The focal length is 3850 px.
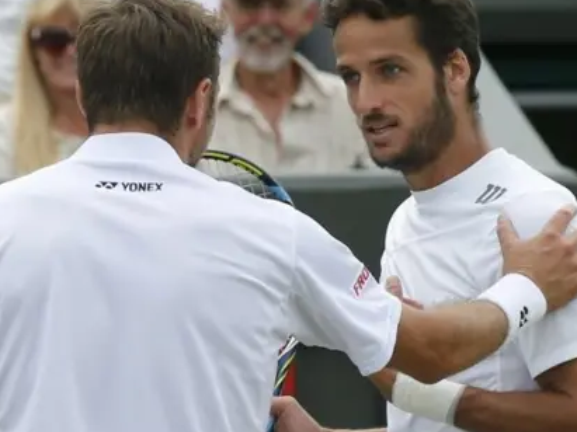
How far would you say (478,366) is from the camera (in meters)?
6.76

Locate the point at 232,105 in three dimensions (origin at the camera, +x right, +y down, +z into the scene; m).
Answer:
(-0.17, -0.34, 11.92)

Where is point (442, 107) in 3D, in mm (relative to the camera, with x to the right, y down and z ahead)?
(279, -197, 6973)

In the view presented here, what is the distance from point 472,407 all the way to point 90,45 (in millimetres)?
1143

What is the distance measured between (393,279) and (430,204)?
0.24m

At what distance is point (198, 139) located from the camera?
606cm

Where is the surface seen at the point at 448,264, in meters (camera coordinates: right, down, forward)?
(0.28, 0.09, 6.84)

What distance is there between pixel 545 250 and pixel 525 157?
5.44 meters

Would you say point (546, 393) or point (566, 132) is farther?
point (566, 132)

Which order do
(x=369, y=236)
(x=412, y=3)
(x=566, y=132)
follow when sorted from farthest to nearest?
(x=566, y=132) > (x=369, y=236) > (x=412, y=3)

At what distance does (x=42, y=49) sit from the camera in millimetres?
11478

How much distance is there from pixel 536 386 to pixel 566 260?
31 cm

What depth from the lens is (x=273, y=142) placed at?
468 inches

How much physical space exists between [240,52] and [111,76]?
6527 millimetres

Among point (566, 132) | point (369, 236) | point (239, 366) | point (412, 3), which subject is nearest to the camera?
point (239, 366)

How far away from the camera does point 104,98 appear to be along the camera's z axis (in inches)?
229

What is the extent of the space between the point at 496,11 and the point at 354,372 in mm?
5828

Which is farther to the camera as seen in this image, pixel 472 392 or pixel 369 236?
pixel 369 236

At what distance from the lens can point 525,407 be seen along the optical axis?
654cm

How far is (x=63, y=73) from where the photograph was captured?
11416 mm

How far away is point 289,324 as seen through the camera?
5941 millimetres

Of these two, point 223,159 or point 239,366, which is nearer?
point 239,366

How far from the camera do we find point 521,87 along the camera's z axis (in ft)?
56.8
